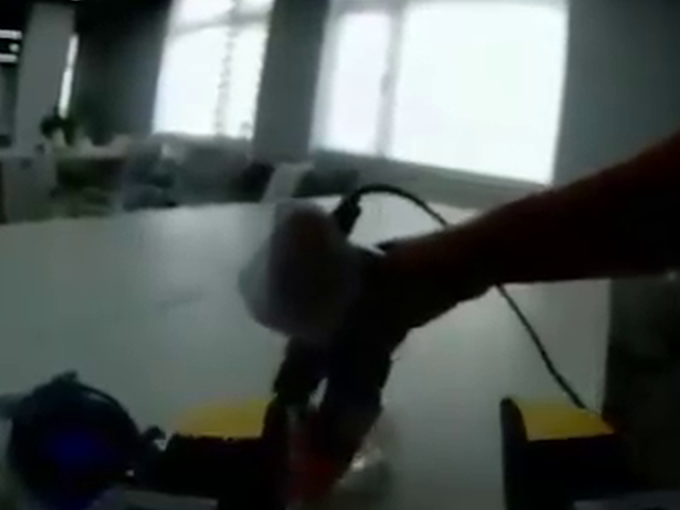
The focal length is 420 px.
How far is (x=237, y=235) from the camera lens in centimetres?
104.1

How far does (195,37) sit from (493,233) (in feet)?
14.770

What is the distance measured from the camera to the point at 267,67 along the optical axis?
3.267 meters

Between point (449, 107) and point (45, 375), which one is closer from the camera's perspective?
point (45, 375)

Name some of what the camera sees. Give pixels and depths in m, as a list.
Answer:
- bottle (333, 457): 0.252 m
- white table (35, 293): 0.522 m

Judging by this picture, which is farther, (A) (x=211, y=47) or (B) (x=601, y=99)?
(A) (x=211, y=47)

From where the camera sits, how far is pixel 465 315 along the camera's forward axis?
0.664m

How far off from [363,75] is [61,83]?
14.629 feet

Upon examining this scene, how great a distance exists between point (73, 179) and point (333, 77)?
224.7 cm

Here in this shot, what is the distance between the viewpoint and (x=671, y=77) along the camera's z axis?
163.3 cm

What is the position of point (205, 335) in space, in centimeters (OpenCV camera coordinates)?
(-17.1, 10.1, 51.0)

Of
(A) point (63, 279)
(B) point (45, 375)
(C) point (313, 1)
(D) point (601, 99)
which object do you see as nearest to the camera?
(B) point (45, 375)

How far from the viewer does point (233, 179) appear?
8.841 feet

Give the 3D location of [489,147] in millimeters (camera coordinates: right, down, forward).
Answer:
(883, -641, 2365)

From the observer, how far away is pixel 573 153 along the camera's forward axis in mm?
2071

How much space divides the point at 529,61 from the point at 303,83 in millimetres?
1697

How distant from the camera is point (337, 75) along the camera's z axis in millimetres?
2905

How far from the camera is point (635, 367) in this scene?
1.917 meters
